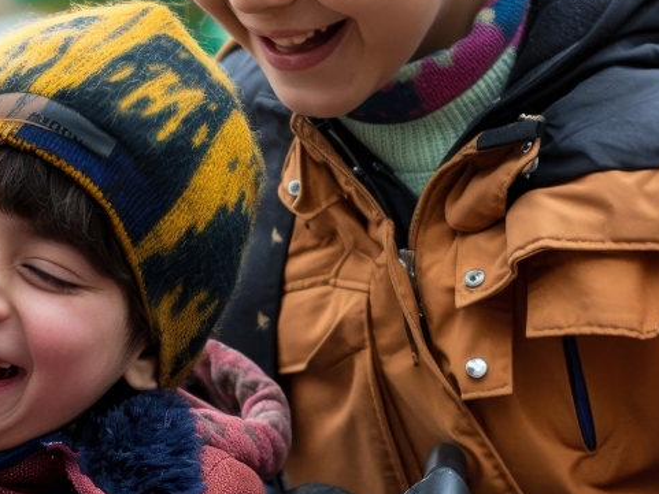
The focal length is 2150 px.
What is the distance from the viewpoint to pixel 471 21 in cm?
177

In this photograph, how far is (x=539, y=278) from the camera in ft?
5.47

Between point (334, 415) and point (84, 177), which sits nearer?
point (84, 177)

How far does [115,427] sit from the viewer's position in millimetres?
1543

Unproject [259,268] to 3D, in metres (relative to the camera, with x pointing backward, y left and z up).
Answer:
(-1.88, 0.06, -0.02)

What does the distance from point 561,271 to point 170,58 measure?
1.10 feet

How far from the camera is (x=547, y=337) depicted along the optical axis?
169 cm

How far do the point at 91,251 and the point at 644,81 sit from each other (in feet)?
1.55

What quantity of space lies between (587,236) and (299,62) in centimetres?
26

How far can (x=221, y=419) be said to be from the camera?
1.62m

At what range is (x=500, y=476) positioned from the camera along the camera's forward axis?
174 cm

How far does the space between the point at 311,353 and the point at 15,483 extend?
378 mm

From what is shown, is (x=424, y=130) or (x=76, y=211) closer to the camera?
(x=76, y=211)

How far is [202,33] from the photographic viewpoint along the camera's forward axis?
101 inches

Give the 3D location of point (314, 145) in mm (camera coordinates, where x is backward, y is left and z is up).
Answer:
(-1828, 13, 86)

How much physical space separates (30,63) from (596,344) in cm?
50

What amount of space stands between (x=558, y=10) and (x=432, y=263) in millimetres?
228

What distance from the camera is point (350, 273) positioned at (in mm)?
1820

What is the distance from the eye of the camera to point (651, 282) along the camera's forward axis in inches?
64.3

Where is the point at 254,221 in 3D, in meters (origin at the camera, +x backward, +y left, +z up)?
(-1.70, 0.06, 0.02)
